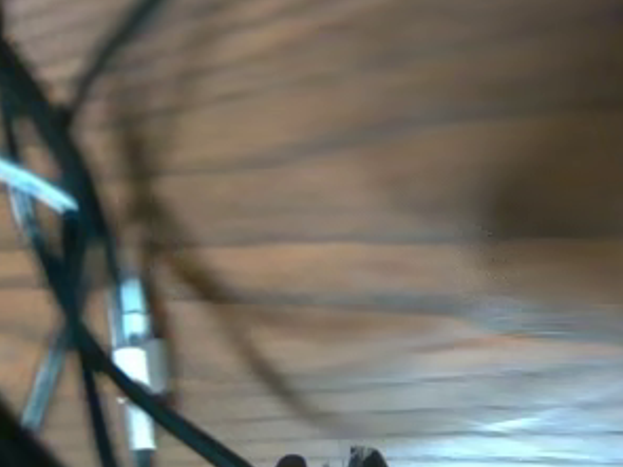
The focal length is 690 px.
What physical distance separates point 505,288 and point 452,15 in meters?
0.058

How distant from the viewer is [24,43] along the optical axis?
19.8 cm

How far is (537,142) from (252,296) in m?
0.075

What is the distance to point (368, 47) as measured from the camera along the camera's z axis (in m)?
0.154

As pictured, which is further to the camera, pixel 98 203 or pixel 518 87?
pixel 98 203

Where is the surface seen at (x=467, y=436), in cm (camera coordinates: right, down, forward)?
(3.4, 4.4, 14.6)

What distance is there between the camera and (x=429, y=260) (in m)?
0.149

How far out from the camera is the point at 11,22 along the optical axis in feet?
0.657

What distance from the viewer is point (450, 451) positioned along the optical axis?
148 millimetres

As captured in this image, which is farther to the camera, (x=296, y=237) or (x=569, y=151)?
(x=296, y=237)

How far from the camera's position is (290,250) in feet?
0.537

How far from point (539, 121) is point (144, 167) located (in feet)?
0.326

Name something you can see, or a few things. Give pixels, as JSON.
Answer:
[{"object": "black cable", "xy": [182, 436]}]

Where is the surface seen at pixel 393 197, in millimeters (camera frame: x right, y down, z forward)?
(18, -8, 152)

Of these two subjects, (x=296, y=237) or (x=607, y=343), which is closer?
(x=607, y=343)

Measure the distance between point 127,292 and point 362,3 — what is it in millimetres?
94

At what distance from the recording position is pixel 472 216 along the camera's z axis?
145mm

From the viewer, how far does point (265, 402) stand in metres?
0.168
